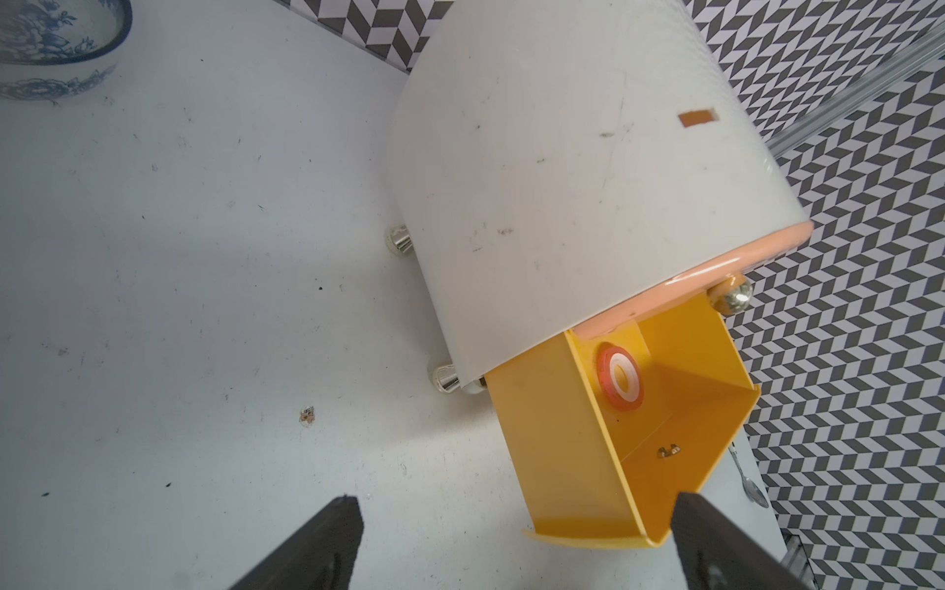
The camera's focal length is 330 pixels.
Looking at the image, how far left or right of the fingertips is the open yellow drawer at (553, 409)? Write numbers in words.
Three centimetres to the right

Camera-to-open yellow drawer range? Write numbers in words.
Seventeen centimetres

